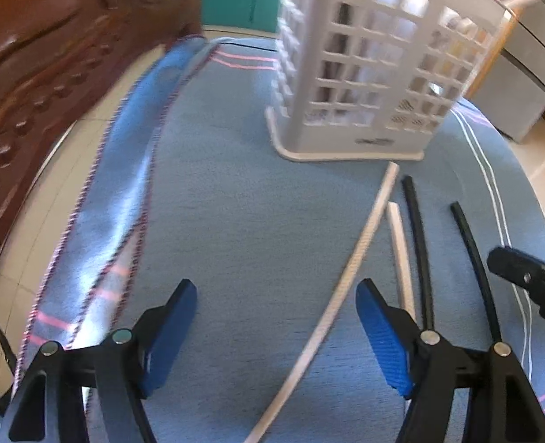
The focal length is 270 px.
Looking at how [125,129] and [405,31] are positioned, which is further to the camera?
[125,129]

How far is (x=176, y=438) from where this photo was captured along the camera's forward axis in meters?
0.086

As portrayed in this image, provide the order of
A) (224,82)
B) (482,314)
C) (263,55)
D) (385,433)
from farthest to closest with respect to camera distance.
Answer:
(263,55) > (224,82) > (482,314) > (385,433)

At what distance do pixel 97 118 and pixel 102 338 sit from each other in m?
0.921

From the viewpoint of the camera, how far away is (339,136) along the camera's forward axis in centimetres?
17.2

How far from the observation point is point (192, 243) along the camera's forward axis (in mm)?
136

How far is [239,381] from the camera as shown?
10.7 cm

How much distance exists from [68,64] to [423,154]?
255 millimetres

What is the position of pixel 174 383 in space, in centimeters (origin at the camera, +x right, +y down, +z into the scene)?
(-4.4, 7.3, 10.0)

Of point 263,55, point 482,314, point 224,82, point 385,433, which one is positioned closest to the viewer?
point 385,433

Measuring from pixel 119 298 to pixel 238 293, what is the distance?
0.059 meters

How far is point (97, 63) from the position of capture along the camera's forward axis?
0.326 ft

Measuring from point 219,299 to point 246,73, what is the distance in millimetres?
194

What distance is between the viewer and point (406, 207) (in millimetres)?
174

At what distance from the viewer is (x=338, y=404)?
0.106 m

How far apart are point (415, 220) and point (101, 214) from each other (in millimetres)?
198

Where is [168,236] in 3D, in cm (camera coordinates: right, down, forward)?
(-5.4, 0.8, 13.5)

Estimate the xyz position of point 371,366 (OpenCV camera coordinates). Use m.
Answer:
(0.050, 0.074, 0.118)

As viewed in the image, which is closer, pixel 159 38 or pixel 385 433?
pixel 385 433

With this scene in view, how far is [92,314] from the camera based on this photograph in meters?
0.105

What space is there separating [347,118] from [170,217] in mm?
122

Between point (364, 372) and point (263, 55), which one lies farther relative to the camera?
point (263, 55)

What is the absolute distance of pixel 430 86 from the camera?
139mm
